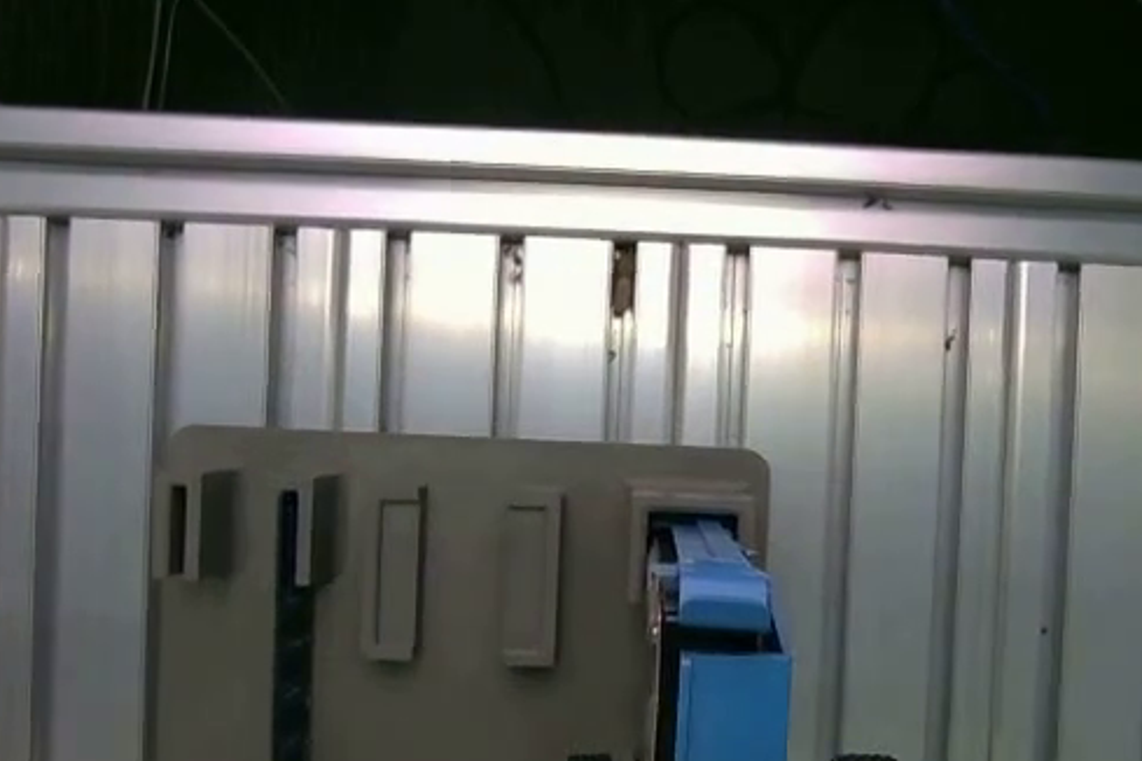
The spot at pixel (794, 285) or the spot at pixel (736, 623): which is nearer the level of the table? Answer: spot at pixel (794, 285)
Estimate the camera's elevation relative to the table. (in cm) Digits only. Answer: 33.0
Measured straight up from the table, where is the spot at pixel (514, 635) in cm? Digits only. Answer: 1.7
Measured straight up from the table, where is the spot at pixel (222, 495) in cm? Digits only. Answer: 2.0
